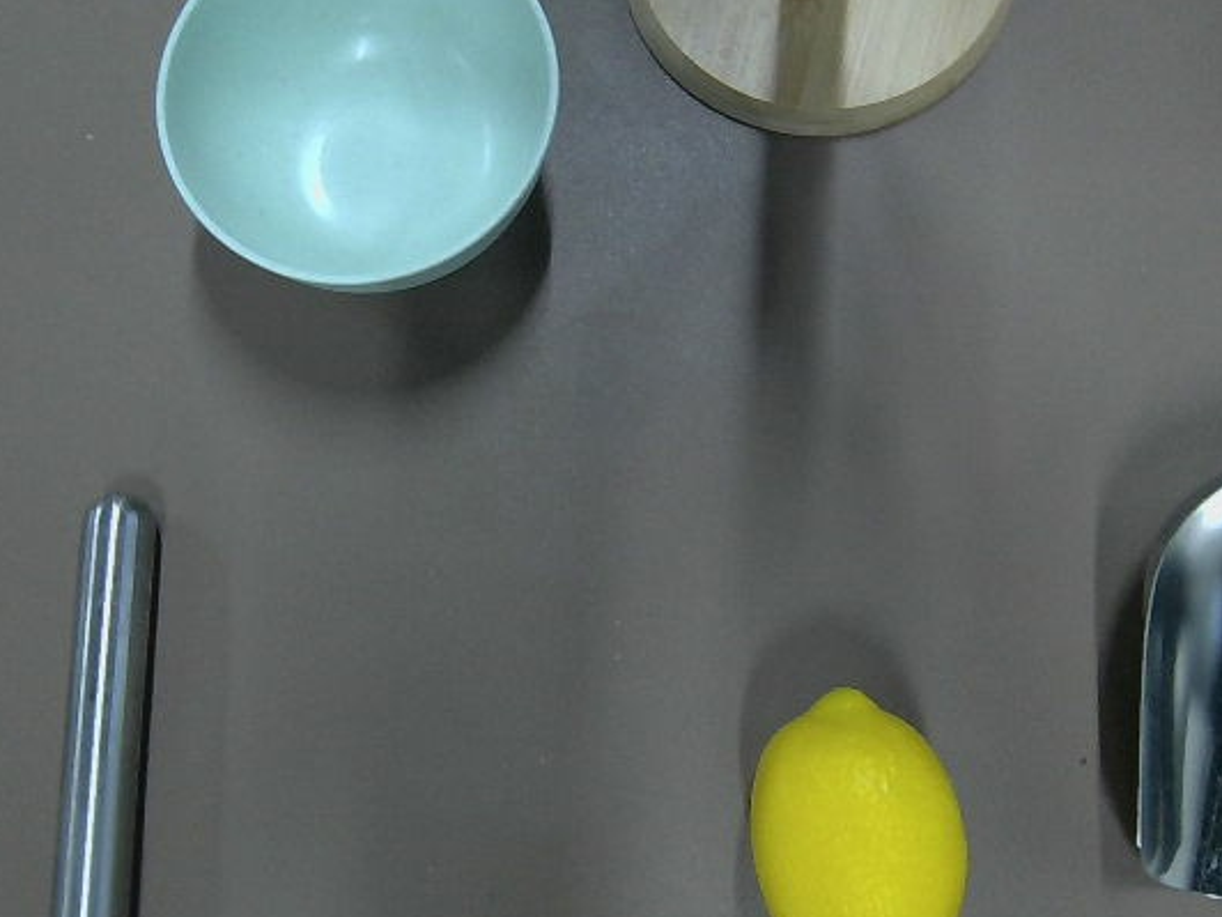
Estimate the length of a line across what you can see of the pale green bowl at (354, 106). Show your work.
Physical span ≈ 13.3 cm
Edge pixels: (157, 116), (554, 116)
Apparent span = 554 − 157 = 397 px
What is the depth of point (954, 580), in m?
0.376
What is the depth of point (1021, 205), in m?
0.395
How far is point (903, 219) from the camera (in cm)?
39.6
